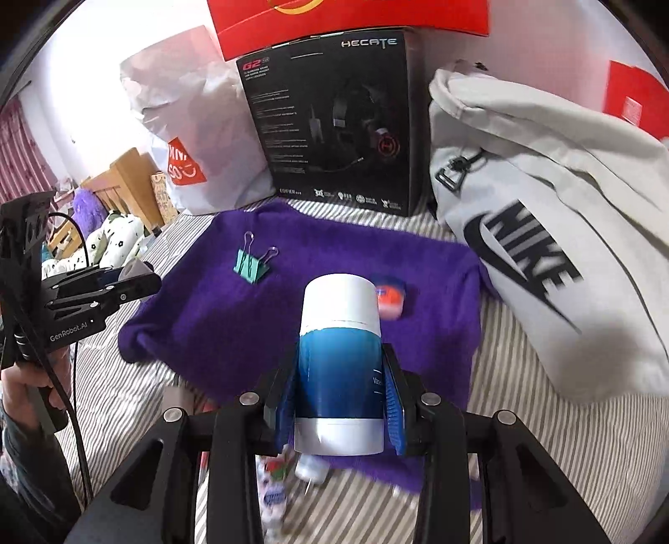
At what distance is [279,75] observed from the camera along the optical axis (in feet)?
0.71

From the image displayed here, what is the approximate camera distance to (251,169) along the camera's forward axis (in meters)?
0.34

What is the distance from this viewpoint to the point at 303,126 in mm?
269

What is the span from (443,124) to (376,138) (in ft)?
0.26

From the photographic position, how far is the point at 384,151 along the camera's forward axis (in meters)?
0.26

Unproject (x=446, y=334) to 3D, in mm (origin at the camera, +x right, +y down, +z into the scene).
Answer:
(91, 43, 204)

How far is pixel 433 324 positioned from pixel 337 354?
0.15m

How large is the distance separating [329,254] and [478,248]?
0.16 meters

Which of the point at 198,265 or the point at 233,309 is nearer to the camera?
the point at 233,309

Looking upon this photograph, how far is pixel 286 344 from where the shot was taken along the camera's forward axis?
228 millimetres

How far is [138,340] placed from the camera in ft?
0.71

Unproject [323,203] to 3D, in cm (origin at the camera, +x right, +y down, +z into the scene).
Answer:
(-2.3, -11.9, 36.4)

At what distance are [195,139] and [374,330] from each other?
0.32 meters

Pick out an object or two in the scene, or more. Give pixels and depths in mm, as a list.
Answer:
- purple cloth (218, 310): 266 mm
- teal binder clip (250, 265): 277 mm
- white cap (340, 303): 101 mm

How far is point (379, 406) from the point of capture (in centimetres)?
9.0

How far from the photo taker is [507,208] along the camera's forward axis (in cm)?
17.1

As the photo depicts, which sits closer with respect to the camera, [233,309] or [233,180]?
[233,309]

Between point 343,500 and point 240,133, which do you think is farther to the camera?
point 240,133
